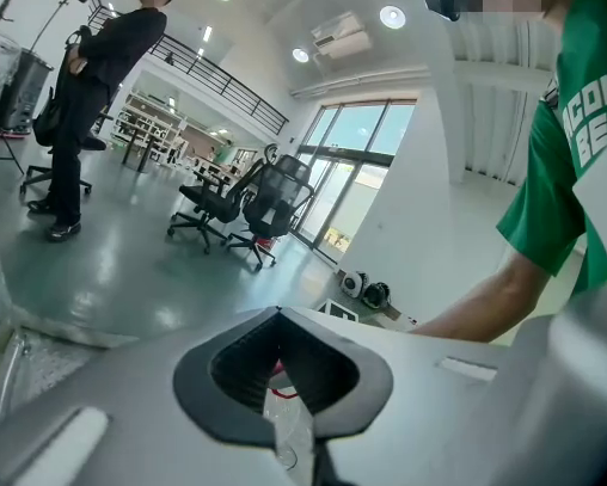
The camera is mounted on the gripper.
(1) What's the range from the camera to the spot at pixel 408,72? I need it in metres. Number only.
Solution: 2.86
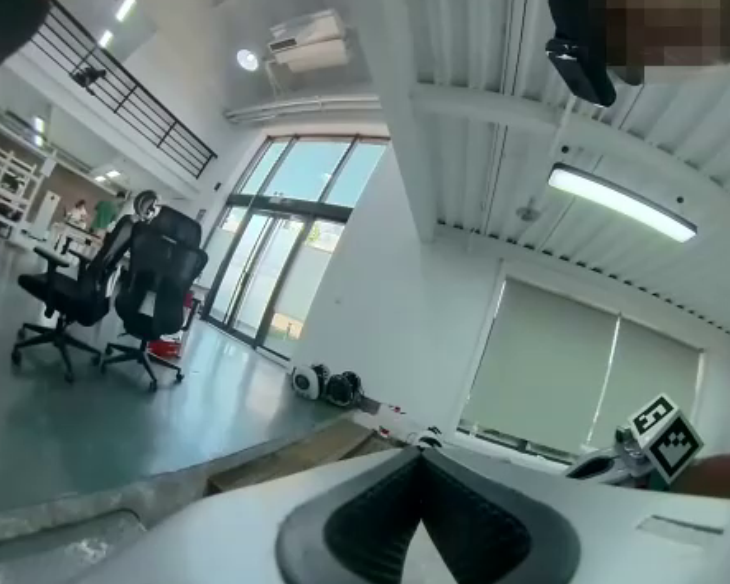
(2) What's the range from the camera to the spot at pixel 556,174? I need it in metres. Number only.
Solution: 1.29
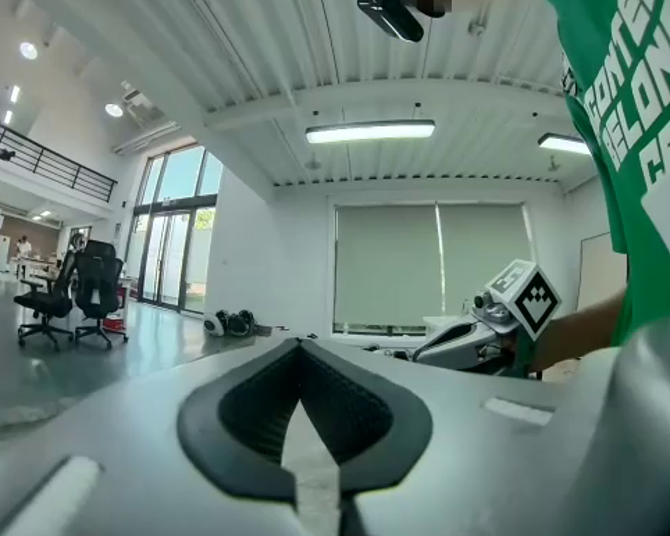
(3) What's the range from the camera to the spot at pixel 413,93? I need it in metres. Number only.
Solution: 1.45
